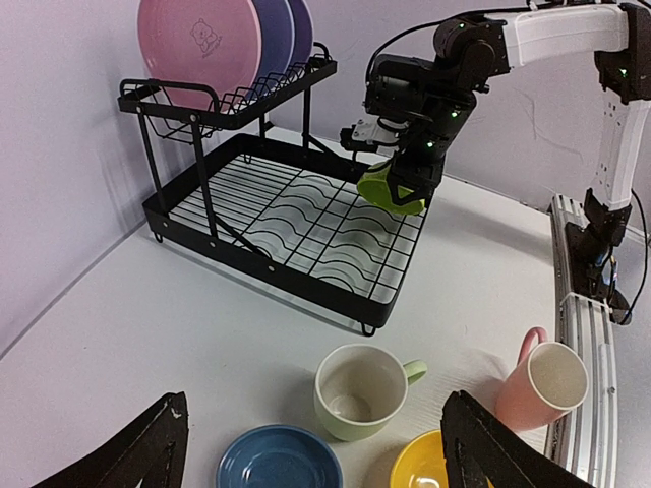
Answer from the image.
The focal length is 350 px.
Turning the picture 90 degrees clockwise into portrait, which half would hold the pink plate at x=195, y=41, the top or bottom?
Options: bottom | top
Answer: top
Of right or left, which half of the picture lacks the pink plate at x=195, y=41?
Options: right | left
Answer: right
